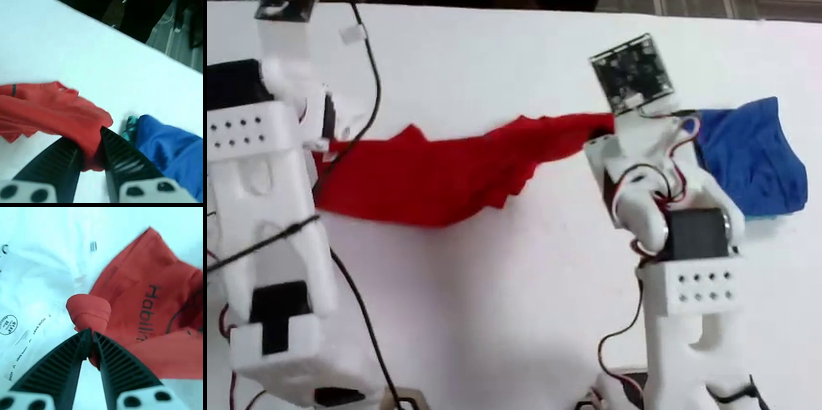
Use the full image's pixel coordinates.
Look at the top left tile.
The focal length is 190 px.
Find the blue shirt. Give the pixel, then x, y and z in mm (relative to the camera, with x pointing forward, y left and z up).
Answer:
[176, 152], at (281, -111, -75)

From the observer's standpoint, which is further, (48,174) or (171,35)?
(171,35)

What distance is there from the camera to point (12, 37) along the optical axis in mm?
346

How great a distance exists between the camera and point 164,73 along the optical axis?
15.97 inches

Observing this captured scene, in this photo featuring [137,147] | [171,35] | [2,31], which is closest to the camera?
[137,147]

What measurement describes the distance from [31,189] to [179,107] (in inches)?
14.00

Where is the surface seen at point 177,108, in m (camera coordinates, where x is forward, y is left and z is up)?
(0.377, -0.152, -0.013)

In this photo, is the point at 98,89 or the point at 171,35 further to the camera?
the point at 171,35

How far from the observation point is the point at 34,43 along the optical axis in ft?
1.157

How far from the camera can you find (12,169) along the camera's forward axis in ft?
0.865

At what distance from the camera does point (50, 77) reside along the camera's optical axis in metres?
0.333

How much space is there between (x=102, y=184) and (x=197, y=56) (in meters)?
1.475

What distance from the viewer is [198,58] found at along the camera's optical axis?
146.3 centimetres

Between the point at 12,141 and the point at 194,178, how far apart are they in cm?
26.9

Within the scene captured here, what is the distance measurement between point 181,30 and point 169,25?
0.104m

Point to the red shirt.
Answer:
[28,110]

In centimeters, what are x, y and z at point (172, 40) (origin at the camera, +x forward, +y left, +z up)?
(147.6, -54.9, 47.4)

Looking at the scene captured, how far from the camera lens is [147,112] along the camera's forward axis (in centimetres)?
35.4

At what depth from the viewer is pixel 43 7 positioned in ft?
1.285
